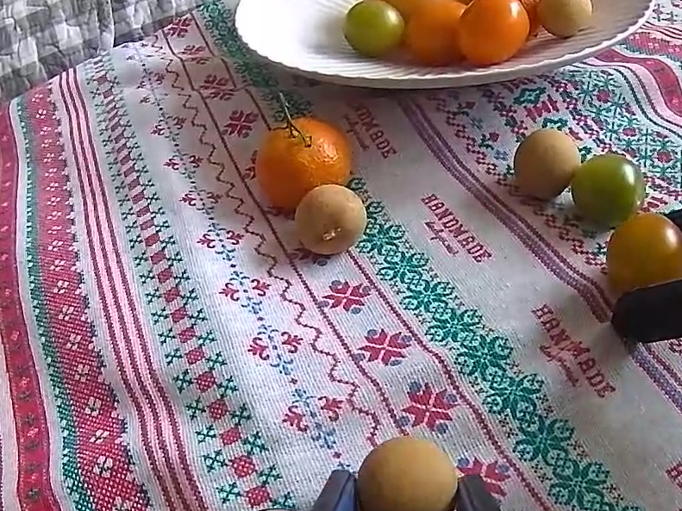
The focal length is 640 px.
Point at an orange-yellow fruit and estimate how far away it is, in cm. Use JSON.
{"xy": [302, 156], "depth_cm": 23.2}
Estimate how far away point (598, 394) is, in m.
0.190
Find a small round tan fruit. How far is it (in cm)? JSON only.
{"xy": [407, 479], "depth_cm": 14.4}
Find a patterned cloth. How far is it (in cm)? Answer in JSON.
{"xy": [67, 331], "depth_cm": 21.7}
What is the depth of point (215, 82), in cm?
31.1
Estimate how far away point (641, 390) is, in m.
0.189
